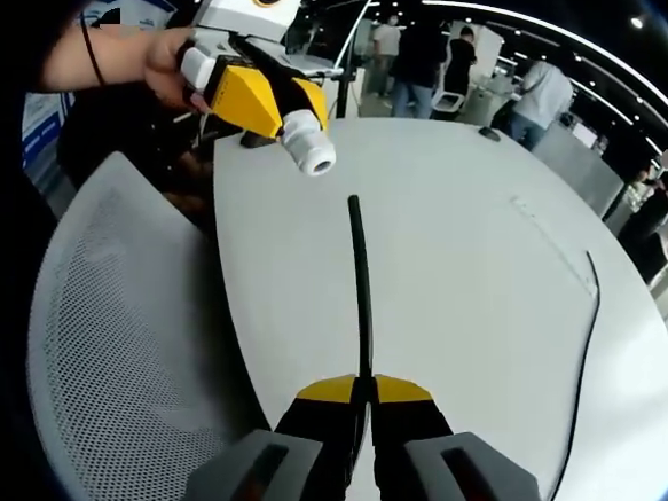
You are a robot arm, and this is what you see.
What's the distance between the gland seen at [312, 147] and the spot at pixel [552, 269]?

About 18.2 inches apart.

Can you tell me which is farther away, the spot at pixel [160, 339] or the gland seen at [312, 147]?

The spot at pixel [160, 339] is the more distant one.

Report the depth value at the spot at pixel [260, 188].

14.9 inches.

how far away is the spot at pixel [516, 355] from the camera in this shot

It's roughly 8.3 inches from the lens.

